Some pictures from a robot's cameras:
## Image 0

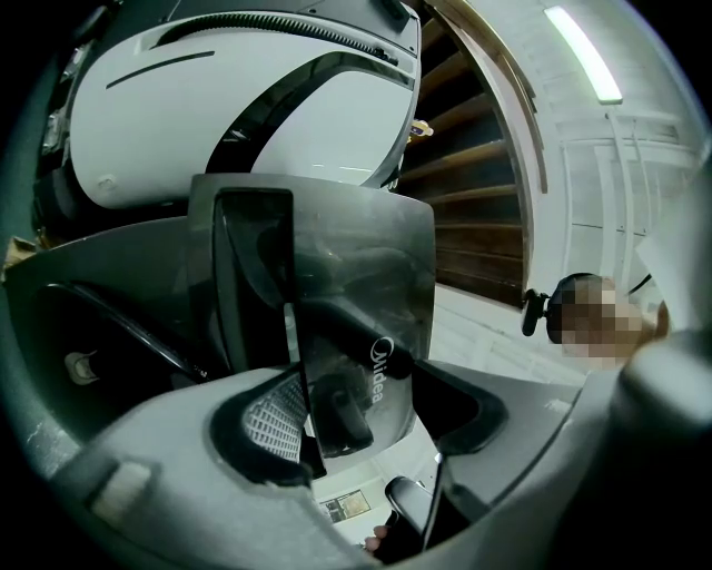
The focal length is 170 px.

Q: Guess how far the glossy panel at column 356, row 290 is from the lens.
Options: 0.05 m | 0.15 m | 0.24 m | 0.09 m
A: 0.09 m
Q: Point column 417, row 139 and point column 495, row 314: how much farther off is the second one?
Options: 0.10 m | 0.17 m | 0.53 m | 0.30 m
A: 0.17 m
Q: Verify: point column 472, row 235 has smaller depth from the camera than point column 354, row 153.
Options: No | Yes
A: No
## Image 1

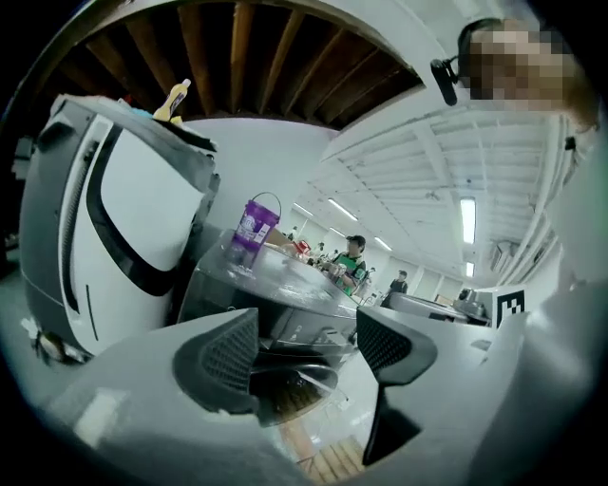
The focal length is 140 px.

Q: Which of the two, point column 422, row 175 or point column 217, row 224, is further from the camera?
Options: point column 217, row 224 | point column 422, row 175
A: point column 422, row 175
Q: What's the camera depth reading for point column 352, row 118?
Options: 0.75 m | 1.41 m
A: 1.41 m
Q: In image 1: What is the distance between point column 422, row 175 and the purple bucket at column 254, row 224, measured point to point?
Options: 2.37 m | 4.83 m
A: 2.37 m
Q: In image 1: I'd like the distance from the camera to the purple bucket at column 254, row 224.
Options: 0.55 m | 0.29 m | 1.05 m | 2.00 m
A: 0.55 m
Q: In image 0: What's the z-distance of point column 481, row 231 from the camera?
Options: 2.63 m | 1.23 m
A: 1.23 m
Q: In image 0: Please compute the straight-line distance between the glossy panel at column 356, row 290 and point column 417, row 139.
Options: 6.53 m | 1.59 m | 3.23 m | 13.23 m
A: 1.59 m
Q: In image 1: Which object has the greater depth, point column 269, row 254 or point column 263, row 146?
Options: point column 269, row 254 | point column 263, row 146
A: point column 263, row 146
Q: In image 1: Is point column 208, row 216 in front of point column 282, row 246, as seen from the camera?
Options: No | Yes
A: No
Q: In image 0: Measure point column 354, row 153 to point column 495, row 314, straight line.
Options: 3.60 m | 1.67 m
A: 1.67 m
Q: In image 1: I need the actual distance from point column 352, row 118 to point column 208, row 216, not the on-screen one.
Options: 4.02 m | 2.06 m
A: 2.06 m
